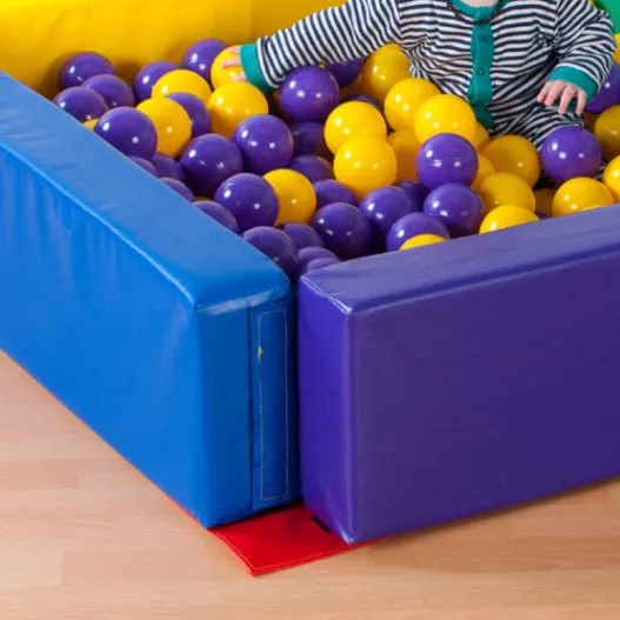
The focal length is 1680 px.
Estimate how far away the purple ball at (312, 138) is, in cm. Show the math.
Edges: (293, 153), (329, 153)
True size ≈ 5.3 cm
Apparent size = 329 - 293 = 36 px
Depth = focal length × true size / apparent size = 1680 × 5.3 / 36 = 247.3 cm
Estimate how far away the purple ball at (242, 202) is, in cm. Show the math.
Edges: (231, 176), (272, 226)
True size ≈ 8.2 cm
Apparent size = √((272 - 231)² + (226 - 176)²) = 65 px
Depth = focal length × true size / apparent size = 1680 × 8.2 / 65 = 211.9 cm
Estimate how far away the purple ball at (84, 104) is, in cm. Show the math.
Edges: (62, 90), (101, 116)
True size ≈ 6.6 cm
Apparent size = √((101 - 62)² + (116 - 90)²) = 47 px
Depth = focal length × true size / apparent size = 1680 × 6.6 / 47 = 235.9 cm
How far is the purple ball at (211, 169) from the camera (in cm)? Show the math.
Edges: (185, 182), (233, 141)
True size ≈ 8.5 cm
Apparent size = √((233 - 185)² + (182 - 141)²) = 63 px
Depth = focal length × true size / apparent size = 1680 × 8.5 / 63 = 226.7 cm
